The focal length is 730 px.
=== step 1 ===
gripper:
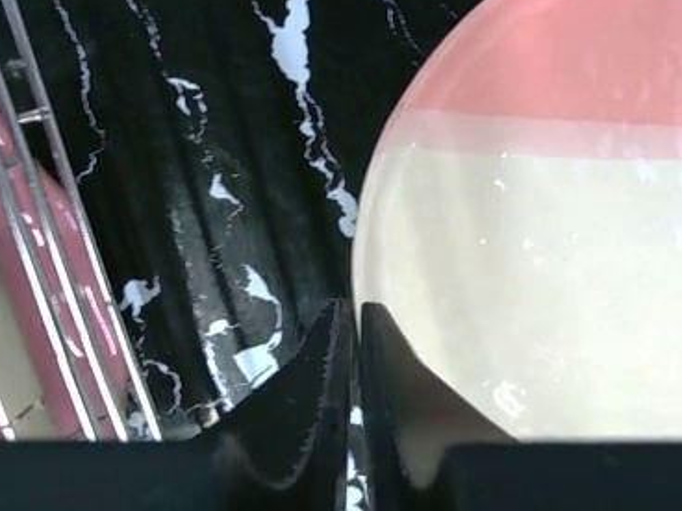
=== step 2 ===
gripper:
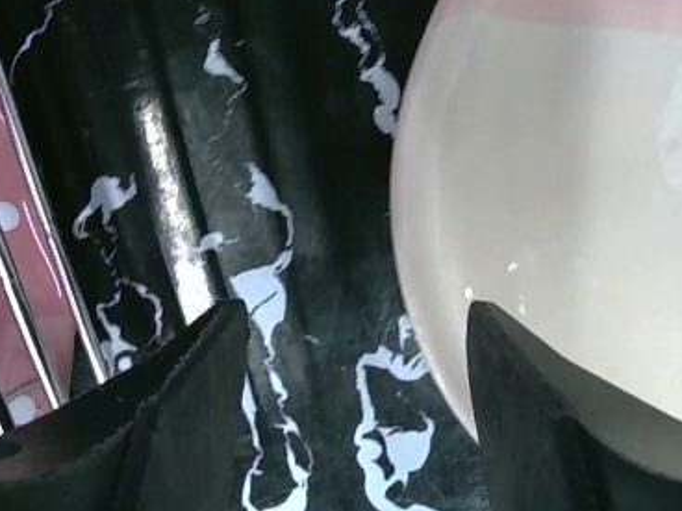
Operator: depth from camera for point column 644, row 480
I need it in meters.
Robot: 0.059 m
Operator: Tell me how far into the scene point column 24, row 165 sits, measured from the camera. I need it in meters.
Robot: 0.191 m
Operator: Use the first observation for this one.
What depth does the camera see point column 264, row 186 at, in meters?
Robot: 0.236 m
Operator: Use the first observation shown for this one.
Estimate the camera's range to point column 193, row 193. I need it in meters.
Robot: 0.238 m
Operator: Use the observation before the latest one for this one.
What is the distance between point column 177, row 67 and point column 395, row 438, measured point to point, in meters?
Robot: 0.180 m
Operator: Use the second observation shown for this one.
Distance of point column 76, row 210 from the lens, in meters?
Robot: 0.195 m
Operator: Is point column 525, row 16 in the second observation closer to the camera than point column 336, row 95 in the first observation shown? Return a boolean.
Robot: true
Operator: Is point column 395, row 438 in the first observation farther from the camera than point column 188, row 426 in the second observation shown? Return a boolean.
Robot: false
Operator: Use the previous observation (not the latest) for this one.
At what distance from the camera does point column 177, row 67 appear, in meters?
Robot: 0.229 m
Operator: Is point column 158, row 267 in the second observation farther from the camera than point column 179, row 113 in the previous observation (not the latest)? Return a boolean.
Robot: false
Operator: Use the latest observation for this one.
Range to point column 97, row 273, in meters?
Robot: 0.201 m
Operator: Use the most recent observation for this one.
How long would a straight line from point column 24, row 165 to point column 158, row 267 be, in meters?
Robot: 0.043 m
